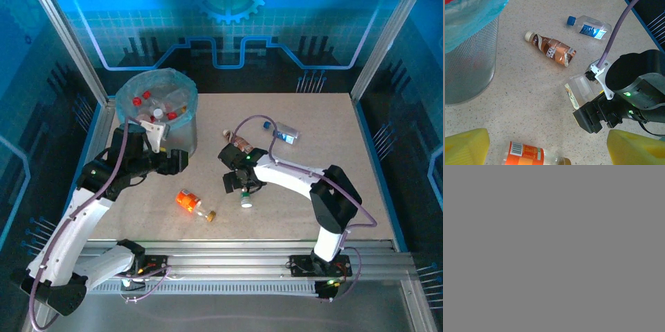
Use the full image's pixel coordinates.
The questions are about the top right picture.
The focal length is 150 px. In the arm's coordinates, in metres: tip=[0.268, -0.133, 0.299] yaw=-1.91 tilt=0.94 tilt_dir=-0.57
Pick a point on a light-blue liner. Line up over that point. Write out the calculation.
Light-blue liner: pixel (471, 12)
Going straight down, the gripper lands at: (513, 145)
Error right in the picture: about -0.069 m
Error up in the picture: about 0.102 m
Picture right, in the arm's axes = (cos(yaw), sin(yaw)) = (cos(-1.91), sin(-1.91)) = (-0.333, -0.943)
Picture up, in the arm's axes = (-sin(yaw), cos(yaw)) = (0.943, -0.333)
Move = error right * picture right + error up * picture up = -0.069 * (-0.333, -0.943) + 0.102 * (0.943, -0.333) = (0.119, 0.031) m
New position = tip + move = (0.268, -0.133) + (0.119, 0.031) = (0.387, -0.102) m
Length of the move = sqrt(0.119^2 + 0.031^2) = 0.123 m
Lined up before moving (within 0.02 m)? 0.123 >= 0.02, so no
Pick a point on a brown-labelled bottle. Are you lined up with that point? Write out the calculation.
Brown-labelled bottle: pixel (553, 49)
Going straight down, the gripper lands at: (513, 145)
Error right in the picture: about 0.088 m
Error up in the picture: about 0.261 m
Picture right, in the arm's axes = (cos(yaw), sin(yaw)) = (cos(-1.91), sin(-1.91)) = (-0.333, -0.943)
Picture up, in the arm's axes = (-sin(yaw), cos(yaw)) = (0.943, -0.333)
Move = error right * picture right + error up * picture up = 0.088 * (-0.333, -0.943) + 0.261 * (0.943, -0.333) = (0.217, -0.170) m
New position = tip + move = (0.268, -0.133) + (0.217, -0.170) = (0.485, -0.303) m
Length of the move = sqrt(0.217^2 + (-0.170)^2) = 0.276 m
Lined up (within 0.02 m)? 0.276 >= 0.02, so no
